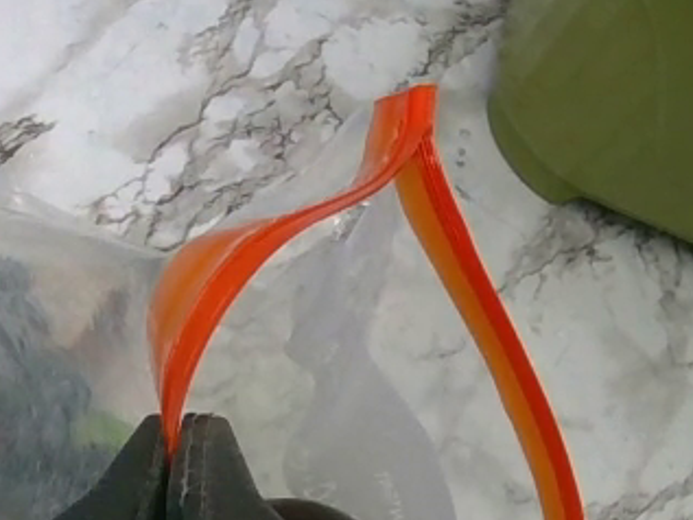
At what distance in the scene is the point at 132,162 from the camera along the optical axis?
42.1 centimetres

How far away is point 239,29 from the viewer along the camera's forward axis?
477mm

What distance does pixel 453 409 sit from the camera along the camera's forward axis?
424mm

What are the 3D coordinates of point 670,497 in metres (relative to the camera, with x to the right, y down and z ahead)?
(0.144, 0.108, 0.444)

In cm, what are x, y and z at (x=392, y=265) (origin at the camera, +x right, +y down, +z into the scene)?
(1.9, 0.3, 44.6)

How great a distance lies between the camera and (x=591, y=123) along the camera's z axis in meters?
0.440

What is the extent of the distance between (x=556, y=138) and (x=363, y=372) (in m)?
0.143

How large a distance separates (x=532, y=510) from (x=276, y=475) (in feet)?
0.379

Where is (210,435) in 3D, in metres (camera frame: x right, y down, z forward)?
(-0.019, 0.025, 0.130)

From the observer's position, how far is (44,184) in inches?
15.79

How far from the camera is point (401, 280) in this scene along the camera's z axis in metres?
0.444

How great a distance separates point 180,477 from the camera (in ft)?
0.369

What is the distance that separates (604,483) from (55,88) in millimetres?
305

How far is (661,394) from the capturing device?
468 mm

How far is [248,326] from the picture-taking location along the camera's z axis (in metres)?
0.406

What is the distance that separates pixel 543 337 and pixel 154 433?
351mm
